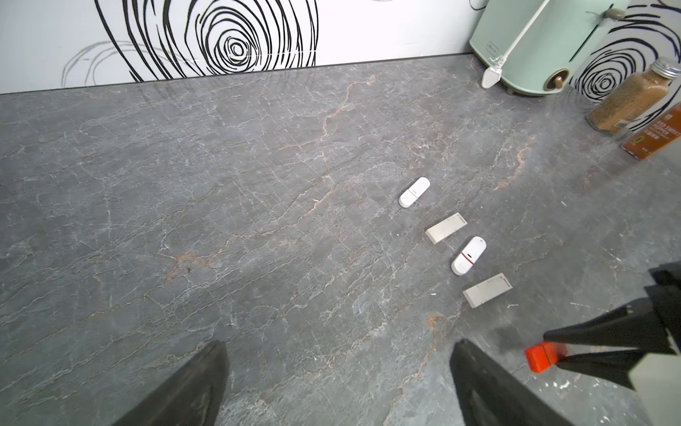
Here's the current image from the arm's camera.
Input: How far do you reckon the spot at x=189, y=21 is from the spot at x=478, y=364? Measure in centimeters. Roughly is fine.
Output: 50 cm
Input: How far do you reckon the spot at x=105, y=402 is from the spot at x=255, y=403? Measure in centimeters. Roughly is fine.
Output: 11 cm
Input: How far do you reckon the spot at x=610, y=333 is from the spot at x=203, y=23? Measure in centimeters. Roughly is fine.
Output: 58 cm
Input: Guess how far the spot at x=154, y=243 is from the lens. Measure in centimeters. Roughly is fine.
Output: 24 cm
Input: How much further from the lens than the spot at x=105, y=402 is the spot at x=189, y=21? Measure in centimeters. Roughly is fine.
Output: 18 cm
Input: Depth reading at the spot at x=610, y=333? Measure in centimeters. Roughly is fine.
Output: 18 cm
